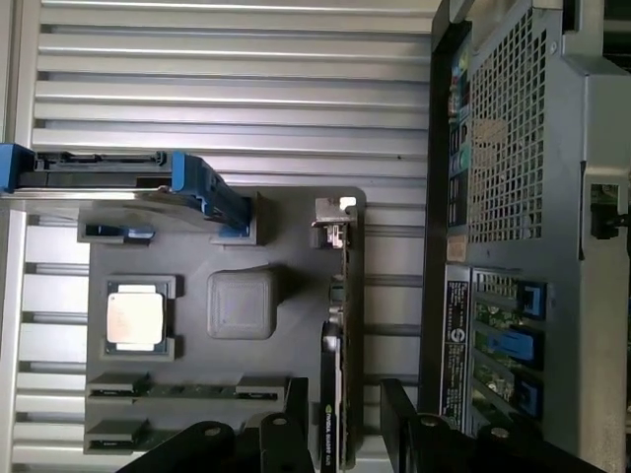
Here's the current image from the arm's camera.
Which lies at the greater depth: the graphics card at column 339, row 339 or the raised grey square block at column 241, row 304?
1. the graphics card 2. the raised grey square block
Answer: 1
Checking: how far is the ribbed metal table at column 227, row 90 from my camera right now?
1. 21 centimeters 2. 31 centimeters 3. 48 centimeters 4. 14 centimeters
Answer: 2
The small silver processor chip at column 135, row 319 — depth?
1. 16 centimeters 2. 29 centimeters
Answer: 2
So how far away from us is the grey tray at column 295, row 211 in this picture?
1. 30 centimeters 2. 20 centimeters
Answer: 1
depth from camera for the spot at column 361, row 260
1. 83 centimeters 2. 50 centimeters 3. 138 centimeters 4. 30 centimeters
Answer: 4
